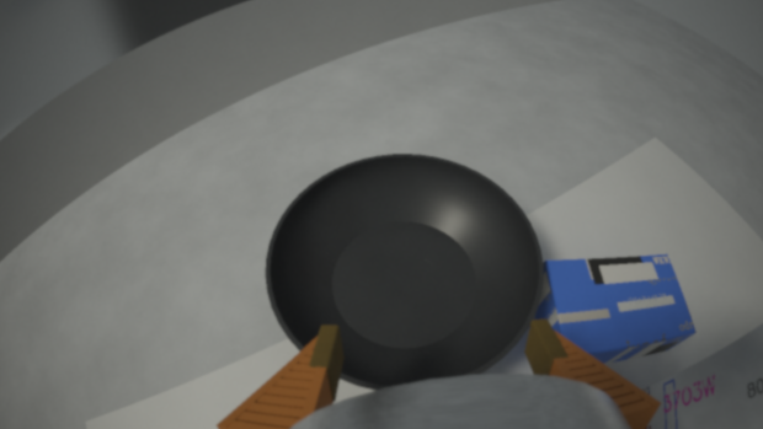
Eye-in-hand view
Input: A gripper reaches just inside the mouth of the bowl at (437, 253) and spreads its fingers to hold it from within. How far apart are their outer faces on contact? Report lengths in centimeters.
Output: about 12.8 cm
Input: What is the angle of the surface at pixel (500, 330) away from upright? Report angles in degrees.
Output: about 41°
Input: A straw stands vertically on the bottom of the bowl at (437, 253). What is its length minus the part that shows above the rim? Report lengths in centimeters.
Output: about 3.0 cm
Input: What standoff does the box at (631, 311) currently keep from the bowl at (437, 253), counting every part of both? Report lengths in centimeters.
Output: about 0.8 cm
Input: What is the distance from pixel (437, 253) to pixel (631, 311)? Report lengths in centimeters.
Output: about 11.2 cm
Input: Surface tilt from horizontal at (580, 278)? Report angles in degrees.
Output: about 0°
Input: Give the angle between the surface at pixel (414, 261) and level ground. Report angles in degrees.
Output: about 0°
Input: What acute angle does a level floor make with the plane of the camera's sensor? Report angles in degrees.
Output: about 39°
